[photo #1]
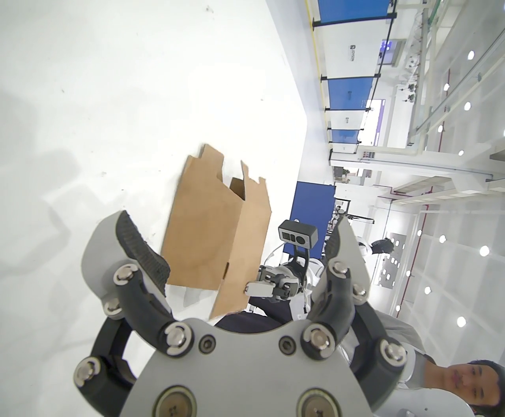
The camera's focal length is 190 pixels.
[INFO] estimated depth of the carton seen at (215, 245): 24.5cm
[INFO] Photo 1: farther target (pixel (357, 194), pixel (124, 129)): pixel (357, 194)
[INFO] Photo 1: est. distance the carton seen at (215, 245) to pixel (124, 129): 15.8cm
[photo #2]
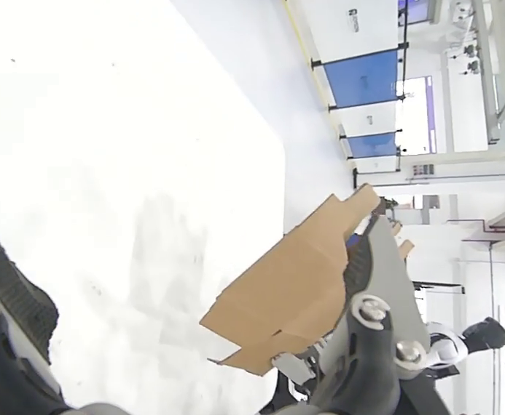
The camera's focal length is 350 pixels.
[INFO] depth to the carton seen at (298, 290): 30.7cm
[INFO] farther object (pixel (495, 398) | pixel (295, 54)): pixel (495, 398)
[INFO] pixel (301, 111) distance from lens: 407.6cm
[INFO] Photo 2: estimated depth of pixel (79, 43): 28.1cm
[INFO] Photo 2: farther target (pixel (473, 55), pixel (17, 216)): pixel (473, 55)
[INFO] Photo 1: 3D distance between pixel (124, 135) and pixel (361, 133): 638.0cm
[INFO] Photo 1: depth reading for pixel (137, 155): 16.7cm
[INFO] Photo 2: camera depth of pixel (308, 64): 443.2cm
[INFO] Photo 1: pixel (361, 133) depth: 513.8cm
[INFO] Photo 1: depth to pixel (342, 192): 611.9cm
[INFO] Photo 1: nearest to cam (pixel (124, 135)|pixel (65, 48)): pixel (65, 48)
